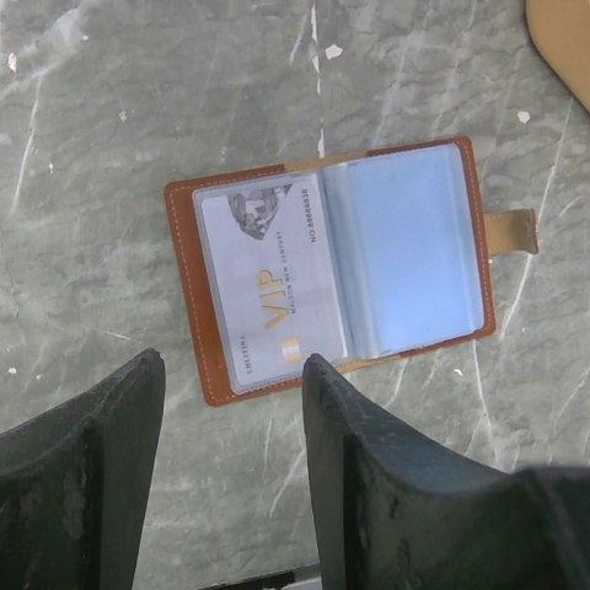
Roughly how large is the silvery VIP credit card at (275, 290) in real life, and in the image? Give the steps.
Physical size ≈ 9.2 cm
Opposite edges: (255, 181), (291, 377)
Apparent size = sqrt((291 - 255)^2 + (377 - 181)^2) = 199 px
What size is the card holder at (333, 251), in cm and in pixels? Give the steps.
Physical size ≈ 17.7 cm
Opposite edges: (185, 295), (533, 227)
Apparent size = sqrt((533 - 185)^2 + (295 - 227)^2) = 355 px
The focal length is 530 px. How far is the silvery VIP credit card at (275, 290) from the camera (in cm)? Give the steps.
Depth = focal length * physical size / apparent size = 530 * 9.2 / 199 = 24.5 cm
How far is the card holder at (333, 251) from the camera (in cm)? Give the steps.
Depth = focal length * physical size / apparent size = 530 * 17.7 / 355 = 26.4 cm
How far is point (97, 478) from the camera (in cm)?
8.7
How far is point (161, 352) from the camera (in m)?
0.245
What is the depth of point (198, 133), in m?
0.242
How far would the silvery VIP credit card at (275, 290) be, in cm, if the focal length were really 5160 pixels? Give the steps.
Depth = focal length * physical size / apparent size = 5160 * 9.2 / 199 = 238.6 cm
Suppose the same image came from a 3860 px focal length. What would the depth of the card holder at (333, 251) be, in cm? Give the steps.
Depth = focal length * physical size / apparent size = 3860 * 17.7 / 355 = 192.5 cm
